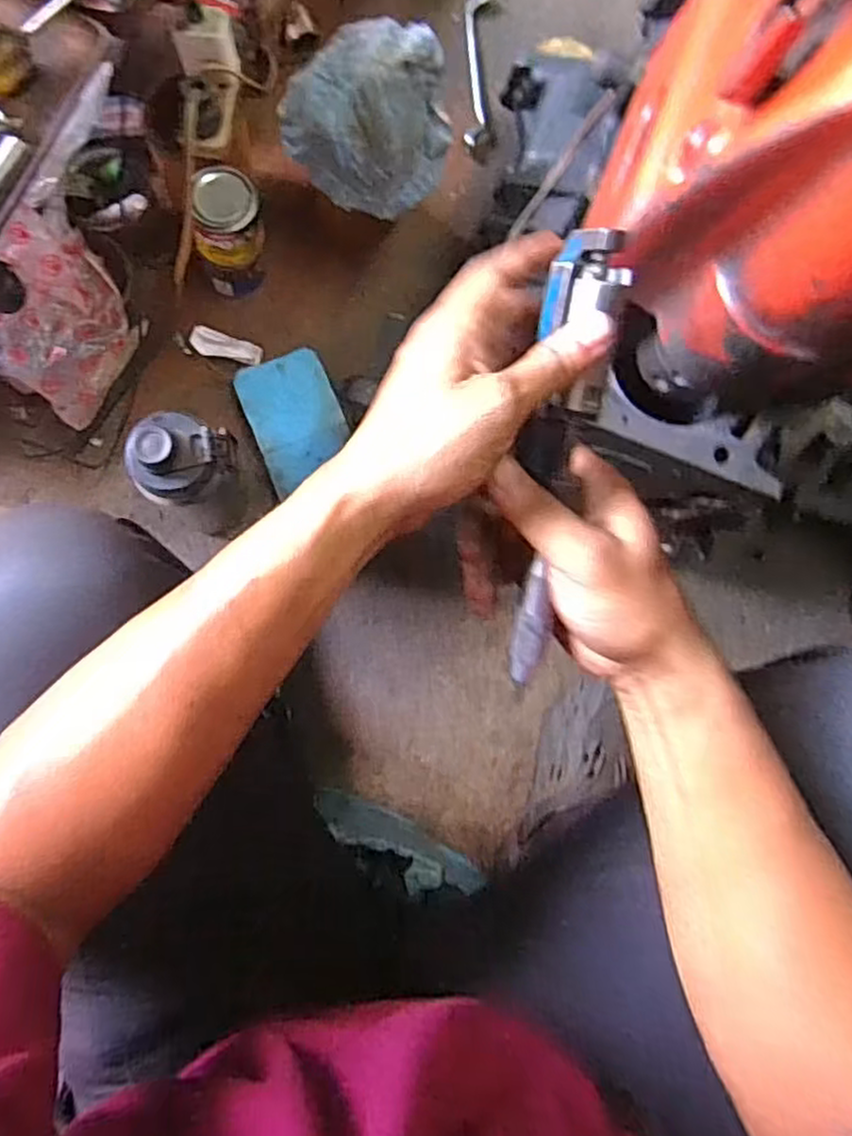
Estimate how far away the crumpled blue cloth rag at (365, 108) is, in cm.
67.5
